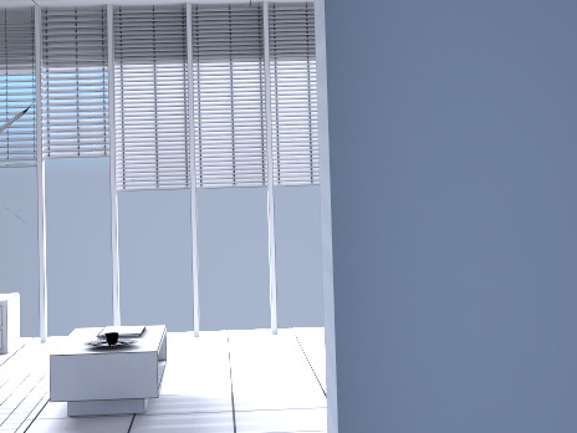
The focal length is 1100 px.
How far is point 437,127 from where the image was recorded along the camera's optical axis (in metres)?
3.89

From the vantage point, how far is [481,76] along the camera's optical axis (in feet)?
12.8

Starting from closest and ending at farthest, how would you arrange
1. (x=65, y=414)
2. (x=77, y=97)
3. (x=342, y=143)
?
(x=342, y=143), (x=65, y=414), (x=77, y=97)

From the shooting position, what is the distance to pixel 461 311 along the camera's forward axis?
3914mm

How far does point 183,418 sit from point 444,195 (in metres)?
3.26

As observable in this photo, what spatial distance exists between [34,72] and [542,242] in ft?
23.1

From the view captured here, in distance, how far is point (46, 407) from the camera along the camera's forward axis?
23.3ft

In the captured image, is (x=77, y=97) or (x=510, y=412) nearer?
(x=510, y=412)

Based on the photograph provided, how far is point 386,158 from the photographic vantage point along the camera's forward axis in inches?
153

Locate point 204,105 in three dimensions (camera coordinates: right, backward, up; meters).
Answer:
(-0.78, -10.10, 1.03)

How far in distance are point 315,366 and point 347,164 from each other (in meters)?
4.66

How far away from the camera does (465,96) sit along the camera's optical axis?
389 centimetres

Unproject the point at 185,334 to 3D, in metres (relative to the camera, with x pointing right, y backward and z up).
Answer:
(-0.95, -10.27, -1.08)

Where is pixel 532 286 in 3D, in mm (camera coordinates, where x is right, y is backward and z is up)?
(863, -3926, -245)

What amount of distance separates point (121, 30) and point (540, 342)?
6.90 metres

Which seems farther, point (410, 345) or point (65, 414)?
point (65, 414)

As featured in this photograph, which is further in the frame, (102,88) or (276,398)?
(102,88)

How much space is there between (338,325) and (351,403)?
10.8 inches

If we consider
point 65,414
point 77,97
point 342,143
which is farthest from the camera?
point 77,97

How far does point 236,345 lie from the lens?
9497 millimetres

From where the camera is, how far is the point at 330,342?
12.1 ft

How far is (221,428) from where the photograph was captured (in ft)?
20.9

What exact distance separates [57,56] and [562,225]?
7.00 m
